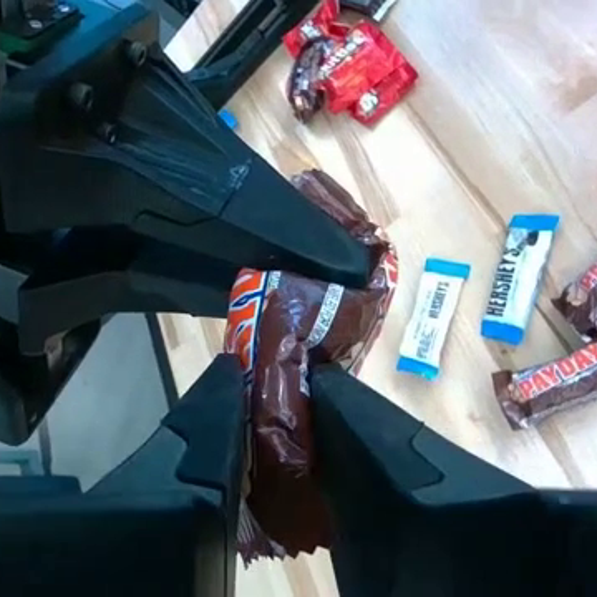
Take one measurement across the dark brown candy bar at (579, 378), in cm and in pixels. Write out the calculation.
Actual size ≈ 3.1 cm
Opposite edges: (570, 354), (588, 401)
Apparent size = √((588 − 570)² + (401 − 354)²) = 50 px
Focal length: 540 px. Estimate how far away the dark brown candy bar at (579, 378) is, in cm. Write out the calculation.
Distance from the camera = focal length × actual size / apparent size = 540 × 3.1 / 50 = 33.5 cm
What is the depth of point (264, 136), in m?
0.607
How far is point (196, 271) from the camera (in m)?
0.131
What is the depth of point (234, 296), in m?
0.117
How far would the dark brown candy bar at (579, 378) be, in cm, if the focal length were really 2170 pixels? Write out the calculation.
Distance from the camera = focal length × actual size / apparent size = 2170 × 3.1 / 50 = 134.5 cm
